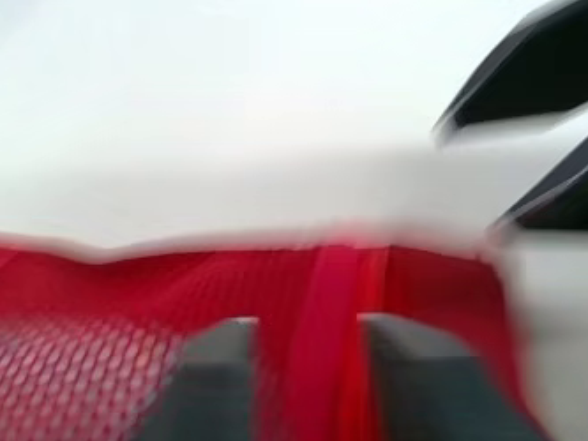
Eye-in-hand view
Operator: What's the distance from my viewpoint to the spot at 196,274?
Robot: 17.9 cm.
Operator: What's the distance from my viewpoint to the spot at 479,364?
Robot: 7.7 cm.
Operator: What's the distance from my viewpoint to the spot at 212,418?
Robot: 6.8 cm.
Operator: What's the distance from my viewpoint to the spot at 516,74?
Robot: 17.2 cm.
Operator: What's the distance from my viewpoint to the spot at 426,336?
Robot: 8.9 cm.
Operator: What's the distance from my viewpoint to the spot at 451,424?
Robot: 6.9 cm.
